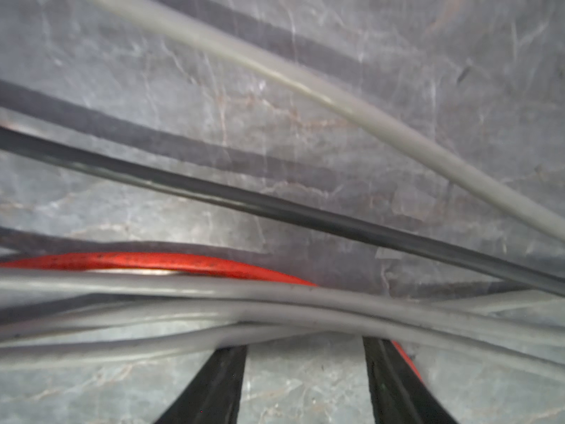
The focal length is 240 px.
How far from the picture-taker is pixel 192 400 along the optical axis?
67mm

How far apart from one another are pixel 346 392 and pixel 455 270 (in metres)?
0.069

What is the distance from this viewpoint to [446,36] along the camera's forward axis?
0.074 meters

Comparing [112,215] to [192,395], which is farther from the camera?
[112,215]

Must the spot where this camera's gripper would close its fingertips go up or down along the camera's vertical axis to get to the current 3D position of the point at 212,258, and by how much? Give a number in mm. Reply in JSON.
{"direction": "up", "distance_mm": 32}

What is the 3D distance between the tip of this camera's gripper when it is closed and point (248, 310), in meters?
0.026

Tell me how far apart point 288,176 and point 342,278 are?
0.044m

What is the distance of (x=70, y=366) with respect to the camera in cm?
9.6

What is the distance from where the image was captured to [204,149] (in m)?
0.083

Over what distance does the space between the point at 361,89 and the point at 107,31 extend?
0.264ft

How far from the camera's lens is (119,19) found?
7.4cm

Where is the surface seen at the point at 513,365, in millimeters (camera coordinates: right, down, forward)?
(103, 64, 98)

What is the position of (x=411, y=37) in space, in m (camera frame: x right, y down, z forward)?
(0.043, -0.055, 0.074)

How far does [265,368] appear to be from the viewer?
0.103 meters

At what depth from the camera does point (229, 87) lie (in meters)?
0.078

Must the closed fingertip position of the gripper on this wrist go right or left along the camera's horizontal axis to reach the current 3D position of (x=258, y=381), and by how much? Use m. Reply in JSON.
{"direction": "left", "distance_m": 0.018}

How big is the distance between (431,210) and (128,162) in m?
0.109

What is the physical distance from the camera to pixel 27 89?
79 mm

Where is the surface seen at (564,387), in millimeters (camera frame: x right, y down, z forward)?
(141, 82, 109)

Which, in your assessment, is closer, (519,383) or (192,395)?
(192,395)

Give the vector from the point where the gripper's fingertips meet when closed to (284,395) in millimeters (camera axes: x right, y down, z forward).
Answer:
(-7, 27, 11)

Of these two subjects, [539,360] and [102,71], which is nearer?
[102,71]

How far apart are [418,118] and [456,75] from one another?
0.73 inches

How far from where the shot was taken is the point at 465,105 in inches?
3.11

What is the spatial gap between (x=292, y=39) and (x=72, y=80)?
0.069 meters
